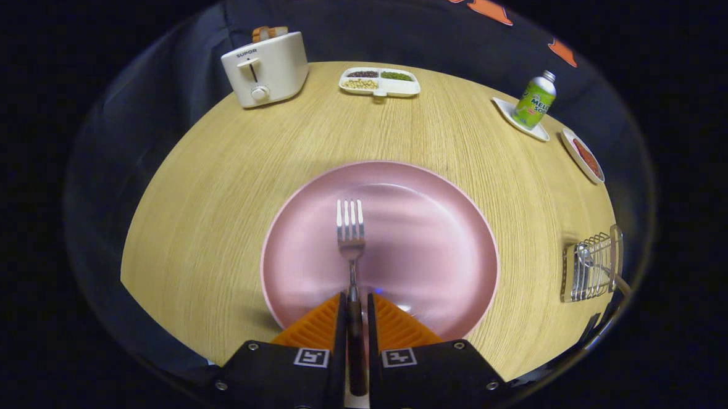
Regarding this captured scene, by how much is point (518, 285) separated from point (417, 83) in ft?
1.408

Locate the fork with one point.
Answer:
(351, 232)

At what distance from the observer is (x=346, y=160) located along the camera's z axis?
0.242 m

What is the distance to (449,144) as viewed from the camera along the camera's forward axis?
0.857 feet

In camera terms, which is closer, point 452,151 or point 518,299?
point 518,299

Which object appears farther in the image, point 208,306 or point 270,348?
point 208,306

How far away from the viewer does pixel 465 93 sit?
361 millimetres

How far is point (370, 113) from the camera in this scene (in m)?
0.295

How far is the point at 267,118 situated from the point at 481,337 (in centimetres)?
46.8

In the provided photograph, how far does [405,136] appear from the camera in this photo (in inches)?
10.50

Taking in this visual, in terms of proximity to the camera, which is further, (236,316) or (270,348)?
(236,316)

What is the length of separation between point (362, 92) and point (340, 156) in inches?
7.29

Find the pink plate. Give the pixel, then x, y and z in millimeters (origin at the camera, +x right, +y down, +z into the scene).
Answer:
(439, 232), at (74, 30, 186)

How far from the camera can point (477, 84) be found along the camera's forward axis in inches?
16.11

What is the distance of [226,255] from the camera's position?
178 millimetres

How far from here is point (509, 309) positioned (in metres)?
0.146

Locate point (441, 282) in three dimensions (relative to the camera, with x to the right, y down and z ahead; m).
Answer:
(0.071, 0.081, 0.162)

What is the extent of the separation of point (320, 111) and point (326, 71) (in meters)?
0.251

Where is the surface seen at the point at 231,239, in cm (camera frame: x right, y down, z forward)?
(-14.6, 4.3, 18.7)
